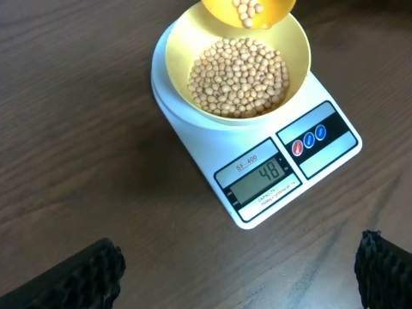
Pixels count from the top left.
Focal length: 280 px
does the tool need to go right to center on the display seen at (257, 174)
Reply YES or NO.

YES

In the direction the fingers point, how far is the display seen at (257, 174) ahead of the jaws, in inches? Use a full sentence.

The along-axis distance from the fingertips to the display seen at (257, 174) works out to 6.3 inches.

